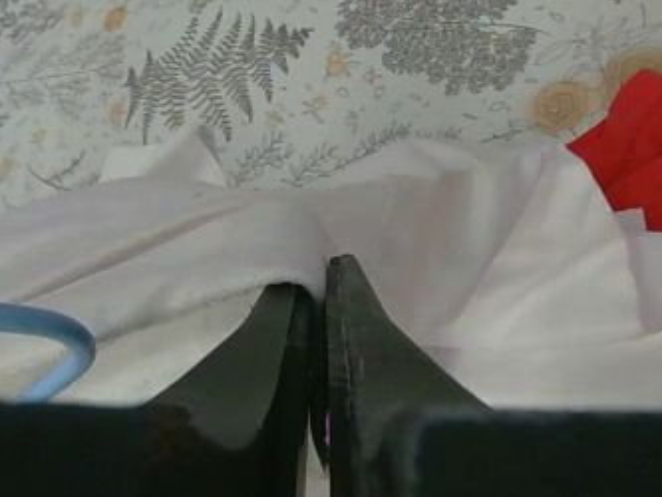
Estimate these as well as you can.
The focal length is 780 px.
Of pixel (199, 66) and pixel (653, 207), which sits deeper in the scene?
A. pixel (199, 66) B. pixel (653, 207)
A
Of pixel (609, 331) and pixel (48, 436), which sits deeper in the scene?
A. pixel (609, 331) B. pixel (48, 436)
A
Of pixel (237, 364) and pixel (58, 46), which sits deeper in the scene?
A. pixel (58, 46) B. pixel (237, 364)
A
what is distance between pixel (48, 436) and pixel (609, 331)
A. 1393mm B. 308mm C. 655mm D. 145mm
B
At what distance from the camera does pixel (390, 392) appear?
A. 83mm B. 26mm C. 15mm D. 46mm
A
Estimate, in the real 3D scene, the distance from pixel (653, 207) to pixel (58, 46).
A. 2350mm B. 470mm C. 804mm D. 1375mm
B
